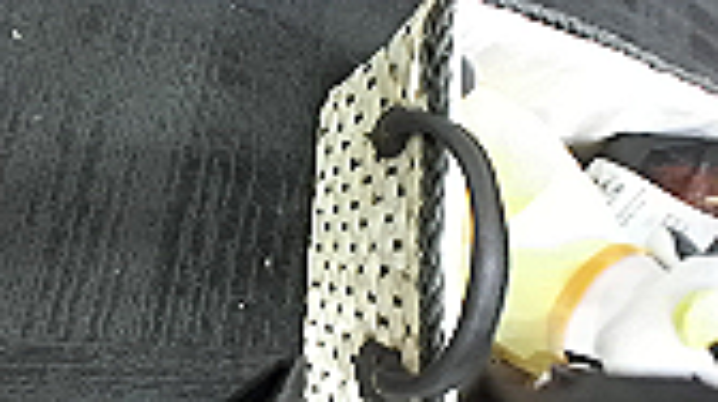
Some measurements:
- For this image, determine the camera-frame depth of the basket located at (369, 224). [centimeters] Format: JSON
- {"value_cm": 23.8}
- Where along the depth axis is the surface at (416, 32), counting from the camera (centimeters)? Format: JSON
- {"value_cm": 20.4}
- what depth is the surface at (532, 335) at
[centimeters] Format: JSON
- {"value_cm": 25.6}
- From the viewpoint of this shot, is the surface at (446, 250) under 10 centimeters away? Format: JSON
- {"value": false}
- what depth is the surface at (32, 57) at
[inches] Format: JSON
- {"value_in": 10.2}
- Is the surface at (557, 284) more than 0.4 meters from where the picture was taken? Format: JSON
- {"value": false}
